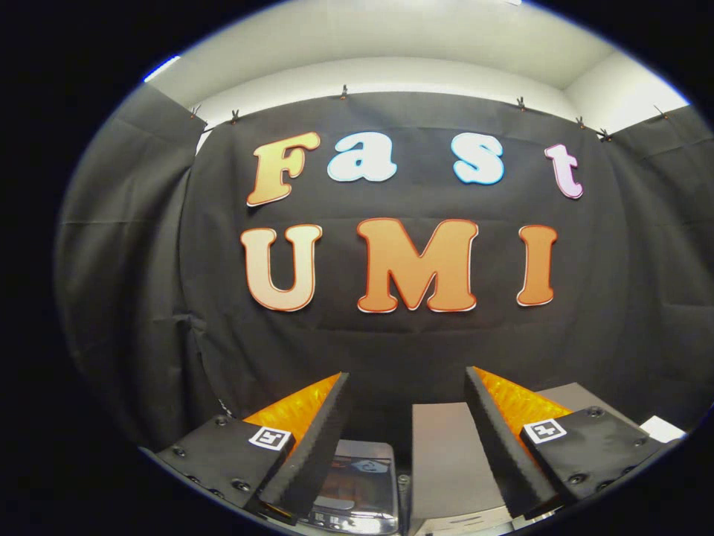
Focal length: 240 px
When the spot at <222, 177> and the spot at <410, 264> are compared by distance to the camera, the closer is the spot at <410, 264>.
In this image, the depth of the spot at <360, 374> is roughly 0.764 metres.
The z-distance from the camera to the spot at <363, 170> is 0.765 metres.
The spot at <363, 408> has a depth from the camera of 0.764 metres.
